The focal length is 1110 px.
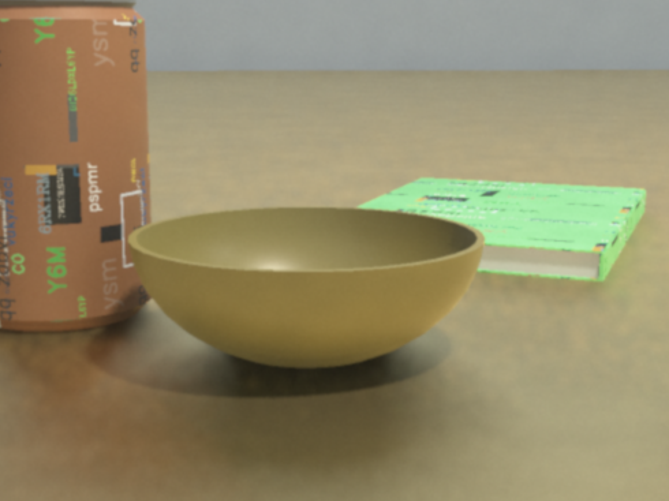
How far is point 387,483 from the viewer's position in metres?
0.304

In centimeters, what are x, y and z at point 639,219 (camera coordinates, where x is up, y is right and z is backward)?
(2.1, 20.0, -72.7)

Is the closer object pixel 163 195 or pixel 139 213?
pixel 139 213

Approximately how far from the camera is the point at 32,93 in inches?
16.98

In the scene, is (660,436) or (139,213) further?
(139,213)

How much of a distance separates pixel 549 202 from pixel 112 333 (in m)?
0.339

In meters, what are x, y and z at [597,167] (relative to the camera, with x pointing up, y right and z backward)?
(0.075, 0.237, -1.003)

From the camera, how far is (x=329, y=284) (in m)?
0.364

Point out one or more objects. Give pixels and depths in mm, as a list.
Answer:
- jar (48, 144): 436 mm
- book (531, 223): 624 mm
- bowl (306, 301): 366 mm

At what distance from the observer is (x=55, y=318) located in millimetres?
450

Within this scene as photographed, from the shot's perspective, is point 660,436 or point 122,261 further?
point 122,261

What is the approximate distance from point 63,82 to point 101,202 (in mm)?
50

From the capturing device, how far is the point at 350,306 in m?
0.369

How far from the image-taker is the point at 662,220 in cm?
72.5

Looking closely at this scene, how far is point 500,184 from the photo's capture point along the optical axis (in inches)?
30.57

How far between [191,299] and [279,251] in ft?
0.368

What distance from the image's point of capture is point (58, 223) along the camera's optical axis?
0.442 meters

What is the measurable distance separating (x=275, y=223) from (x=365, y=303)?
128mm
